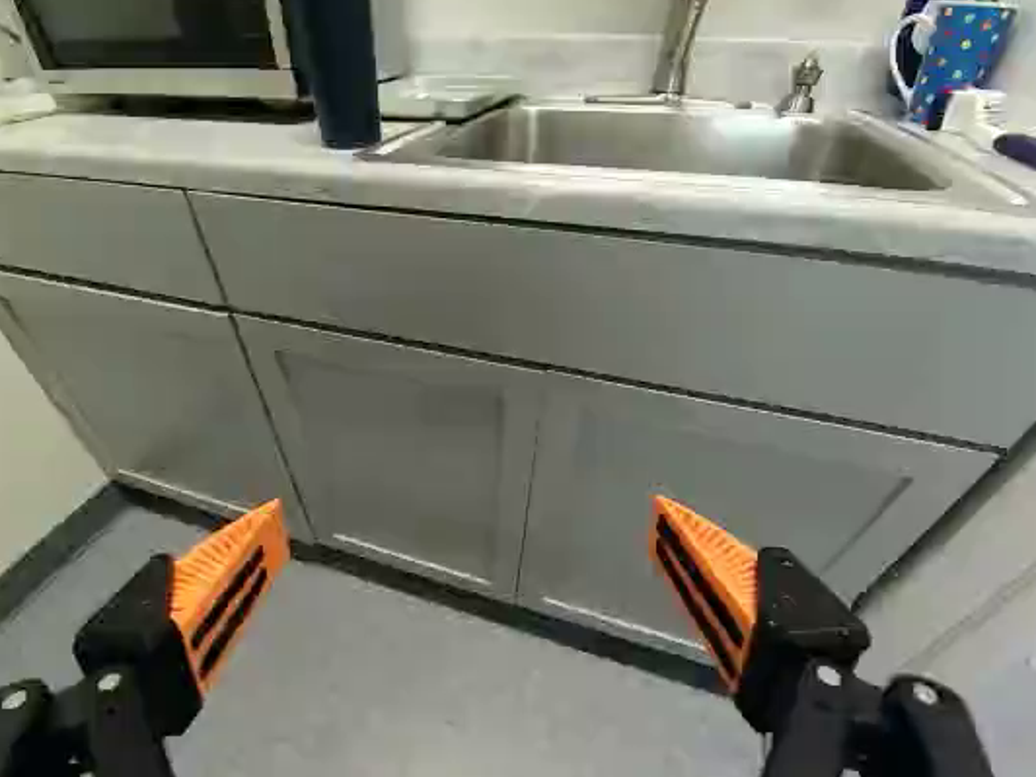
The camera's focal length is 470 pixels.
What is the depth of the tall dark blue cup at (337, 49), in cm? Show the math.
Physical size ~ 7.7 cm
Opposite edges: (301, 53), (373, 46)
Apparent size = sqrt((373 - 301)**2 + (53 - 46)**2) = 72 px
Distance from the camera = focal length * physical size / apparent size = 470 * 7.7 / 72 = 50.3 cm
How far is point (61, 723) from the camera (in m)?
0.102
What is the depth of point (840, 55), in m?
0.719
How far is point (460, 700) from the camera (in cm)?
84.4
